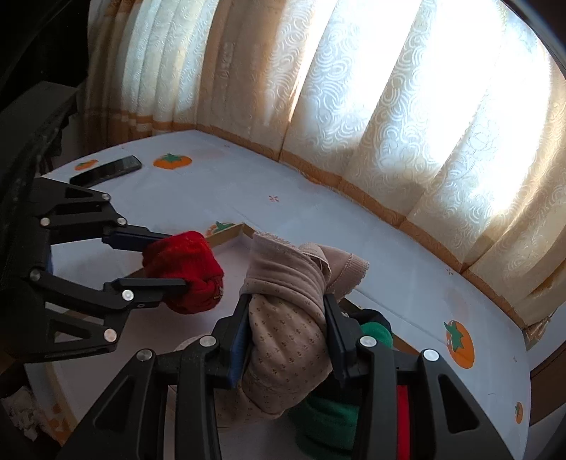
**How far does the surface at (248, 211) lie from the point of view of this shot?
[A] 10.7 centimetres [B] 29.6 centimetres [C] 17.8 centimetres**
[B]

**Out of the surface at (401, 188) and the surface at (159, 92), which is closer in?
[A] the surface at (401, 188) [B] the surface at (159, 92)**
[A]

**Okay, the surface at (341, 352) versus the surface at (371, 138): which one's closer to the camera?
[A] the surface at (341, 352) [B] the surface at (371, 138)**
[A]

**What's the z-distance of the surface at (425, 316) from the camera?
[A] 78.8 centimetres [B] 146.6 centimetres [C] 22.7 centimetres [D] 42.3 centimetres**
[C]

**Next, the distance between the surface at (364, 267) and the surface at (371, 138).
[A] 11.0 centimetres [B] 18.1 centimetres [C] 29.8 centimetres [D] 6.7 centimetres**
[C]

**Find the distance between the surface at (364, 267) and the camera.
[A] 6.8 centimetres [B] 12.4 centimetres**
[B]

